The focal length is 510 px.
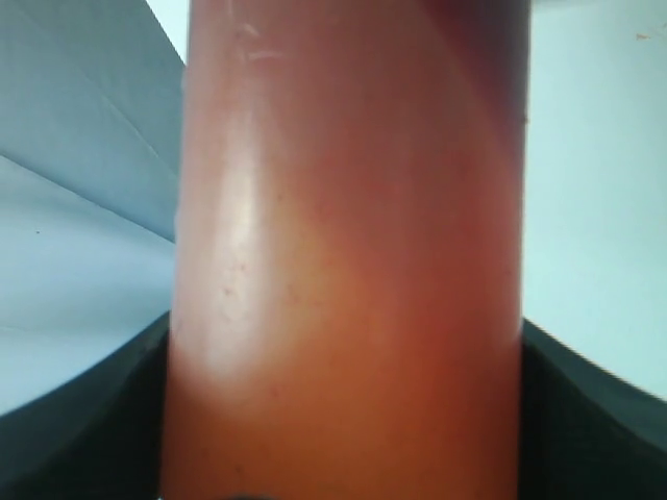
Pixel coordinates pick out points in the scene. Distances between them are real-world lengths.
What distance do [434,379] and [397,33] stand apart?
0.052m

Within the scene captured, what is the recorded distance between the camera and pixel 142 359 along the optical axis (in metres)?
0.088

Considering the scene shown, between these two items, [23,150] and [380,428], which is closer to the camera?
[380,428]

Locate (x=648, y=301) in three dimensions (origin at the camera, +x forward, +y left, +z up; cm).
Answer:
(28.2, -17.2, -4.0)

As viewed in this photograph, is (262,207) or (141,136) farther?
(141,136)

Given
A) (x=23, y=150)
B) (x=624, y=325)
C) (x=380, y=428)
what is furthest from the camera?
(x=23, y=150)

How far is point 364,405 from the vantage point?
7.4 cm

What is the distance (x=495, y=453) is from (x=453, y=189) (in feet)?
0.147

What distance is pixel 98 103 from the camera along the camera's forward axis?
836mm

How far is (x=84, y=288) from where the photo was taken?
0.800 m

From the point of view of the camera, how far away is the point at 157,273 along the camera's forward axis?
2.862ft

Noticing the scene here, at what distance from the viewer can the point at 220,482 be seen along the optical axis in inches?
3.14

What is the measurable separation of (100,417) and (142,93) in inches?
35.39

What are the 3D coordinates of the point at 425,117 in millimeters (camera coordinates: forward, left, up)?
(77, -14, 16)

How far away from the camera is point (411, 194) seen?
7.6 centimetres

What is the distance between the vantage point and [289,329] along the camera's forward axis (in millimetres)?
75

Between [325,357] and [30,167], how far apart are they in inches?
32.66

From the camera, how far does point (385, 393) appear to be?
75 mm

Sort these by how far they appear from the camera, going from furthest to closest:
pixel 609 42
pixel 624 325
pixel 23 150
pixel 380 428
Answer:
pixel 23 150
pixel 624 325
pixel 609 42
pixel 380 428

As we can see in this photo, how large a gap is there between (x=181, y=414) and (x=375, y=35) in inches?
2.69

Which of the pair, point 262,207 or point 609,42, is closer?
point 262,207

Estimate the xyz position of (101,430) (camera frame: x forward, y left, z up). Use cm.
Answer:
(7.3, 3.2, -2.9)

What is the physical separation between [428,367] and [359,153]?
33 mm
